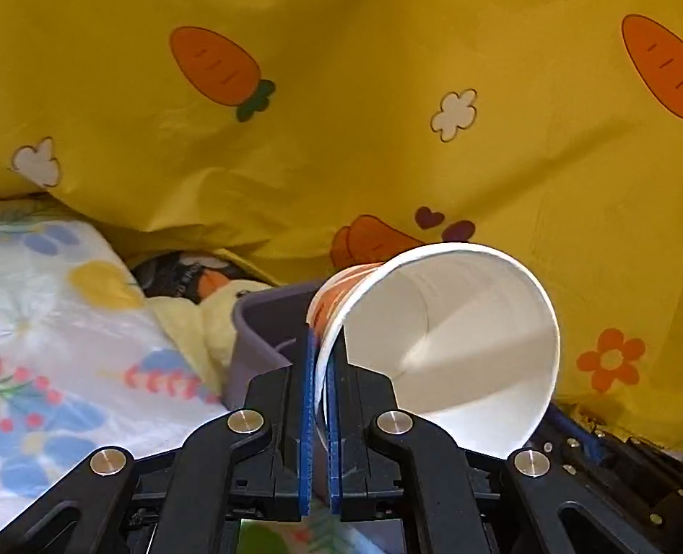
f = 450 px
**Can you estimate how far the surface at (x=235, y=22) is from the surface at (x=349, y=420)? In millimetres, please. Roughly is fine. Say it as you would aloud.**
Five hundred nine millimetres

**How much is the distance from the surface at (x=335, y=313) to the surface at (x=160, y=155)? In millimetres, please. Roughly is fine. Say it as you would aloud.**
Four hundred seventy-six millimetres

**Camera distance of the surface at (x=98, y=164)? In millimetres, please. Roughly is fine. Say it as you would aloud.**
Four hundred twenty-three millimetres

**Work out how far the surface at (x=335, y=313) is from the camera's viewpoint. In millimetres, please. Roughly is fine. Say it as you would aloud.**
One hundred eleven millimetres

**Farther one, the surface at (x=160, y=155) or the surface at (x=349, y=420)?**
The surface at (x=160, y=155)

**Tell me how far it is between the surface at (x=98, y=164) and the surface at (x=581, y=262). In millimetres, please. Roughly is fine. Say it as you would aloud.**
Five hundred fifty-six millimetres

